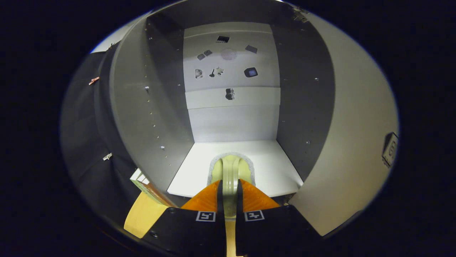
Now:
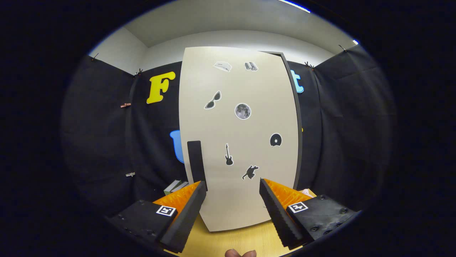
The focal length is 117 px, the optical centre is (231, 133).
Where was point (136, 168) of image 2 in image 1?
[112, 148]
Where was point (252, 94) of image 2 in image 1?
out of view
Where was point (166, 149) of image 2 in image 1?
hidden
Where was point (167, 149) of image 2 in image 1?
hidden
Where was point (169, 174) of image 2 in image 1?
hidden
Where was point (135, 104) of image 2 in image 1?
[101, 76]
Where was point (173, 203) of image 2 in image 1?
on the gripper
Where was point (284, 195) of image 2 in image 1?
on the gripper
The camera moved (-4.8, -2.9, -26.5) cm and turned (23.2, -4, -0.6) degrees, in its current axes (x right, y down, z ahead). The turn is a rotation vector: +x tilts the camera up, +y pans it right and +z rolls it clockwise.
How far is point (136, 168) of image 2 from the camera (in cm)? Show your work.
Same point in image 1: (112, 148)
Lens distortion: too large to triangulate
Depth ~ 75.9 cm
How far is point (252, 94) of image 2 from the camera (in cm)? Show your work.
Same point in image 1: out of view, so can't triangulate
Depth ~ 31.2 cm
